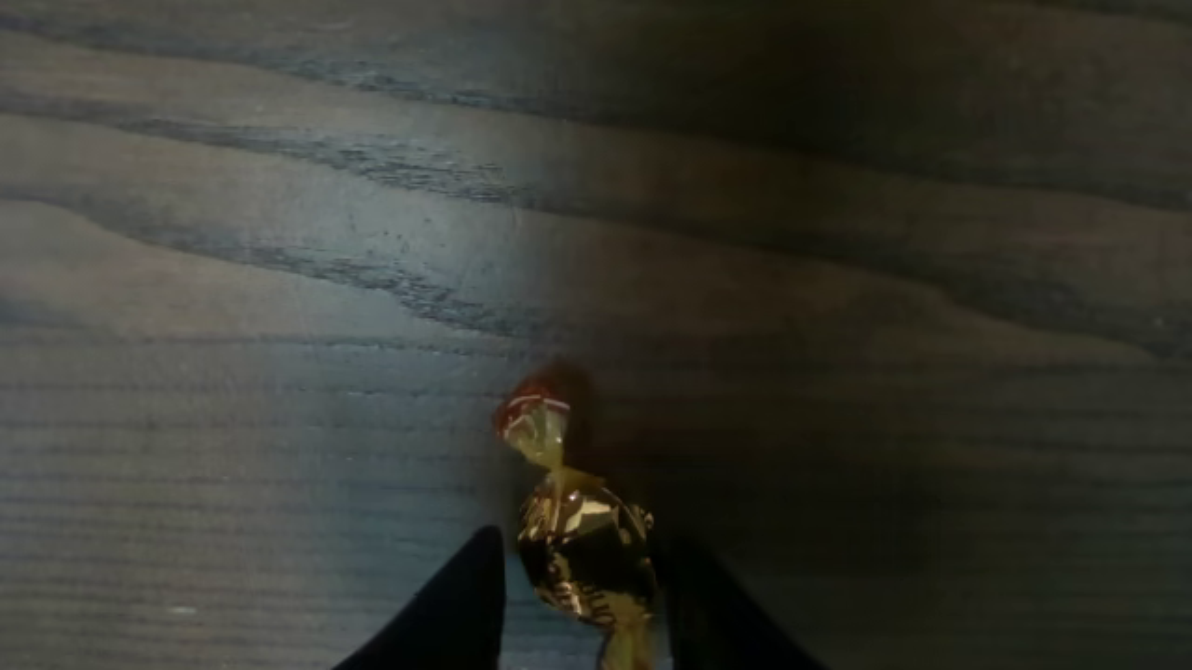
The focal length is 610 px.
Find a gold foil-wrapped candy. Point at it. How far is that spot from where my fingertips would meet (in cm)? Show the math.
Where the fingertips would meet: pixel (594, 528), depth ≈ 9.9 cm
Gold foil-wrapped candy: pixel (585, 531), depth ≈ 9.2 cm
Ahead = object depth − fingertip depth = 9.2 − 9.9 = -0.7 cm
Right of the fingertips ≈ -0.1 cm
Down from the fingertips ≈ -0.2 cm
Distance = √(ahead² + right² + down²) = √((-0.7)² + (-0.1)² + (-0.2)²) = 0.7 cm
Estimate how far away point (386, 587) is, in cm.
11.0
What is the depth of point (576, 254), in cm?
9.7
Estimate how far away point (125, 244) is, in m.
0.099
